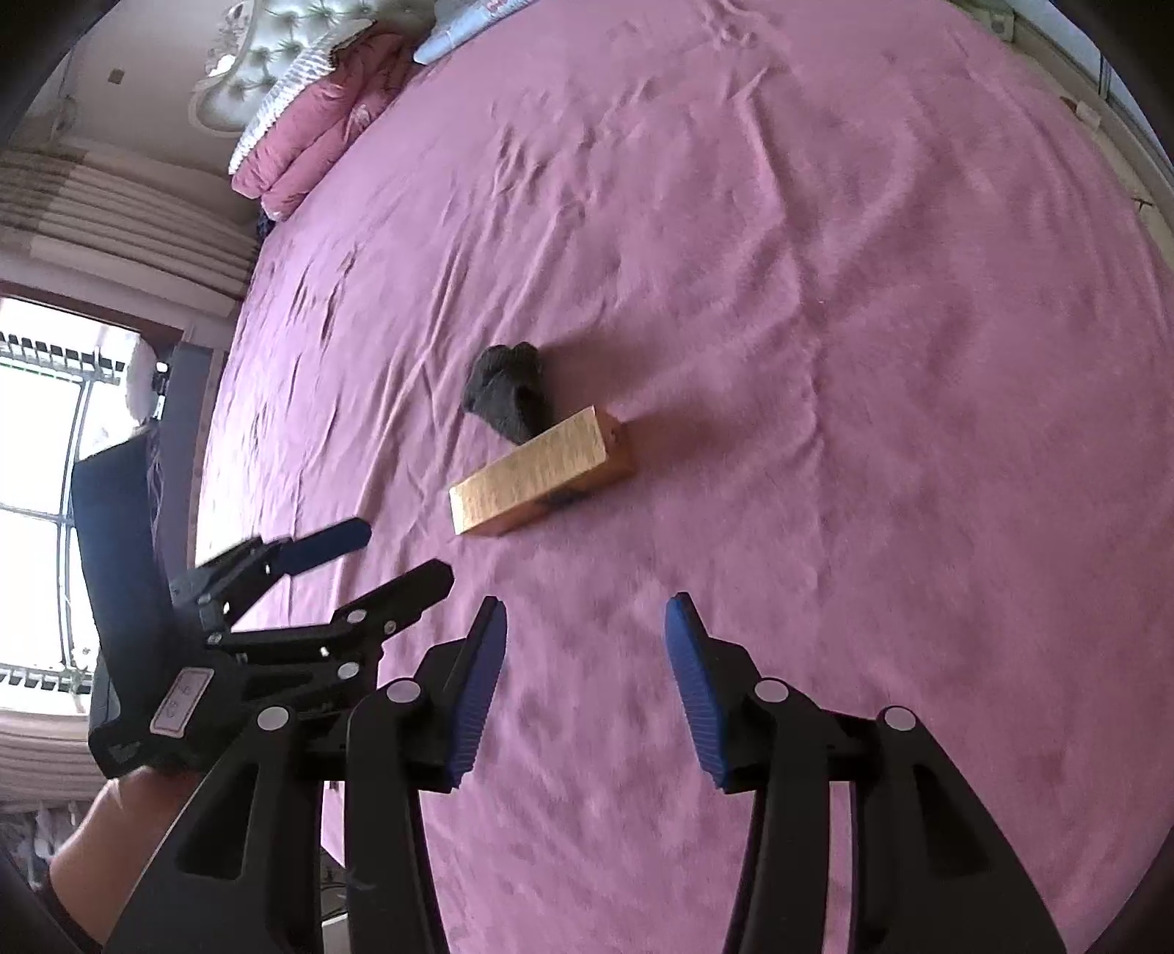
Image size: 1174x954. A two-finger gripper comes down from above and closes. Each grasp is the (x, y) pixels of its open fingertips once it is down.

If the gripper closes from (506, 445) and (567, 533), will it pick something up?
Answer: Yes

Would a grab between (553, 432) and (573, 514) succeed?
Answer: Yes

